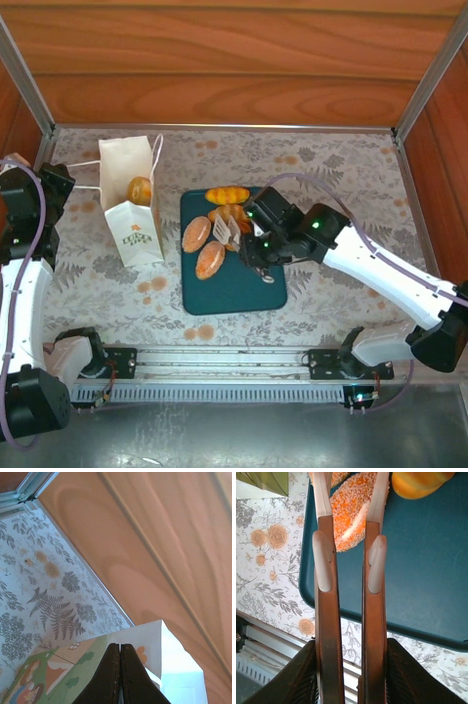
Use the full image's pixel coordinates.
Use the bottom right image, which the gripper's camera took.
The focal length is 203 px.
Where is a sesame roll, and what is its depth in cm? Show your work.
Position in the image: (349, 506)
Opposite edges: (340, 552), (356, 473)
Span in the image = √((356 − 340)² + (552 − 473)²) = 81 px
Actual span ≈ 9.2 cm
Distance from the camera = focal length × actual span ÷ span in the image = 203 × 9.2 ÷ 81 = 23.1 cm
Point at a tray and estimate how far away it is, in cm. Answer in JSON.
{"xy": [440, 584], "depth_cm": 25.1}
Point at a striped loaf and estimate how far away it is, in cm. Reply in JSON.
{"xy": [425, 472], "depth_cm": 20.3}
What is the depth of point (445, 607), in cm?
25.4
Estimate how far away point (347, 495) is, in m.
0.224
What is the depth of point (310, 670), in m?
0.072
